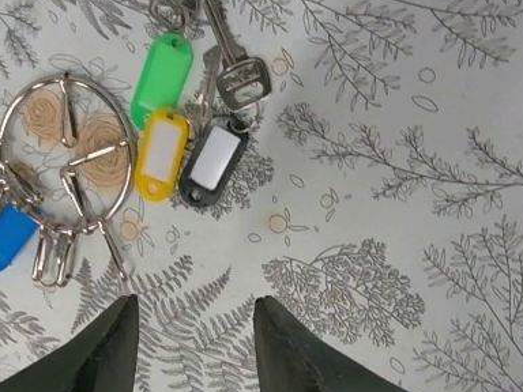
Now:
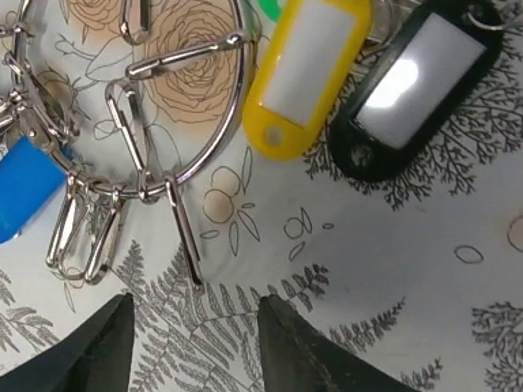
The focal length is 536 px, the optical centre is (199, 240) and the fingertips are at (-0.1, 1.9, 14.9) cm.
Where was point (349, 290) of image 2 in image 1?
[203, 266]
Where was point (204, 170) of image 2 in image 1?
[119, 211]
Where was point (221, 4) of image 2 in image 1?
[114, 123]
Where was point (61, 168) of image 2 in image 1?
[35, 220]
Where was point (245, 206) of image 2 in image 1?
[144, 228]
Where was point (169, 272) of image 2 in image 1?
[107, 272]
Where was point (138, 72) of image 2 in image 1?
[76, 163]
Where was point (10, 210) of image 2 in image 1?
[4, 249]
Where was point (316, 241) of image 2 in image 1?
[183, 242]
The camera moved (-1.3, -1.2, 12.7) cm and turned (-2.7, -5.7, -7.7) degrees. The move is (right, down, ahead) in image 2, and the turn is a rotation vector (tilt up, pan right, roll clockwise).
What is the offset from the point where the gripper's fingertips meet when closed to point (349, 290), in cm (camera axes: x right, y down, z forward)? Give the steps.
In image 1: (203, 266)
Lens distortion: small
Without the rotation = (203, 266) rotated by (2.7, 5.7, 7.7) degrees = (255, 245)
Shift in x = 255 − 349 = -94 px
Pixels from centre = 255 − 199 = 56 px
Depth = (focal length × move right − pixels from centre × move ahead) / shift = (536 × (-1.3) − 56 × 12.7) / (-94) = (-696.8 − 711.2) / (-94) = -1408 / (-94) = 15.0 cm
Right of the camera = (x − centre x) × depth / focal length = (349 − 199) × 15.0 / 536 = 4.2 cm
Down from the camera = (y − centre y) × depth / focal length = (290 − 240) × 15.0 / 536 = 1.4 cm
From the fingertips = (right, down, depth) − fingertips = (4.2, 1.4, 15.0) − (-0.1, 1.9, 14.9) = (4.3, -0.5, 0.1) cm
Would closing now pinch that exact spot? maybe
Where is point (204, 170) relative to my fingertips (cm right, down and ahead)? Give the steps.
In image 1: (119, 211)
Lens distortion: small, but the shift is too small to rely on once the turn is undone
Depth by eye ≈ 16.1 cm
Right of the camera = (x − centre x) × depth / focal length = (204 − 199) × 16.1 / 536 = 0.2 cm
Down from the camera = (y − centre y) × depth / focal length = (170 − 240) × 16.1 / 536 = -2.1 cm
From the fingertips = (right, down, depth) − fingertips = (0.2, -2.1, 16.1) − (-0.1, 1.9, 14.9) = (0.3, -4.0, 1.2) cm
Would closing now pinch that exact spot? no
